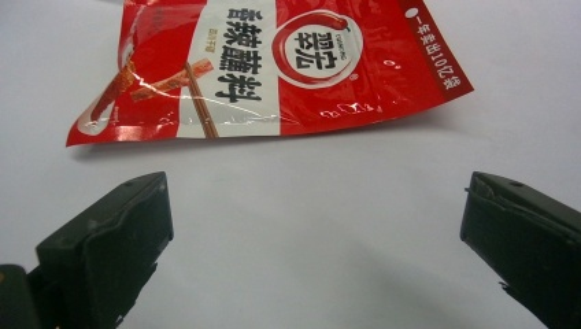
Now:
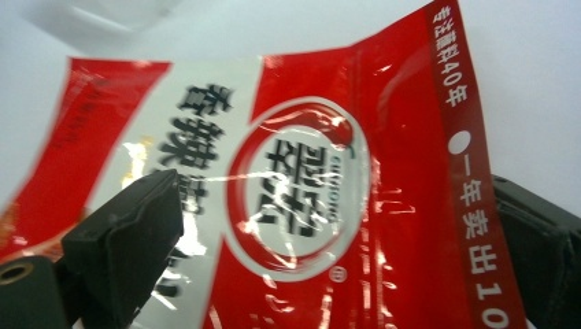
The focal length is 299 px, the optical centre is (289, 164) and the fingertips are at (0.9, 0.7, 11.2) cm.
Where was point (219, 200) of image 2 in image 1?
[270, 60]
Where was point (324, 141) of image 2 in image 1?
[328, 30]
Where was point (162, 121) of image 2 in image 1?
[221, 23]
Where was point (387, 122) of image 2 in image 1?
[366, 13]
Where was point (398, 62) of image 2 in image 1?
out of view
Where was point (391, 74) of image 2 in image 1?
out of view
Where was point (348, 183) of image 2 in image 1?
[349, 42]
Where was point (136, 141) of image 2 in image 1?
[207, 32]
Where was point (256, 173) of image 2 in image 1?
[290, 47]
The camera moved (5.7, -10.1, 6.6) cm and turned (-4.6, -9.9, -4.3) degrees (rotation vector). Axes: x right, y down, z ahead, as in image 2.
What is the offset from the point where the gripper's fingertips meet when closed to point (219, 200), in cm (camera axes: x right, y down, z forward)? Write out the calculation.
In image 1: (270, 60)
Lens distortion: small
With the camera's turn undone = (270, 60) rotated by (4.6, 9.9, 4.3) degrees = (331, 32)
Shift in y = 32 - 200 = -168 px
Pixels from centre = 32 - 164 = -132 px
Depth = (focal length * move down - pixels from centre * move ahead) / shift = (299 * (-10.1) - (-132) * 6.6) / (-168) = (-3019.9 - (-871.2)) / (-168) = -2148.7 / (-168) = 12.8 cm
Right of the camera = (x - centre x) * depth / focal length = (219 - 289) * 12.8 / 299 = -3.0 cm
Down from the camera = (y - centre y) * depth / focal length = (200 - 164) * 12.8 / 299 = 1.5 cm
Offset = (right, down, depth) - fingertips = (-3.0, 1.5, 12.8) - (0.9, 0.7, 11.2) = (-3.9, 0.8, 1.6) cm
Between the fingers? maybe
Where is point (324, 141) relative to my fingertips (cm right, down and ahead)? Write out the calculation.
In image 1: (328, 30)
Lens distortion: small
With the camera's turn undone = (328, 30) rotated by (4.6, 9.9, 4.3) degrees = (397, -1)
Shift in y = -1 - 141 = -142 px
Pixels from centre = -1 - 164 = -165 px
Depth = (focal length * move down - pixels from centre * move ahead) / shift = (299 * (-10.1) - (-165) * 6.6) / (-142) = (-3019.9 - (-1089)) / (-142) = -1930.9 / (-142) = 13.6 cm
Right of the camera = (x - centre x) * depth / focal length = (324 - 289) * 13.6 / 299 = 1.6 cm
Down from the camera = (y - centre y) * depth / focal length = (141 - 164) * 13.6 / 299 = -1.0 cm
Offset = (right, down, depth) - fingertips = (1.6, -1.0, 13.6) - (0.9, 0.7, 11.2) = (0.7, -1.7, 2.4) cm
Between the fingers? no
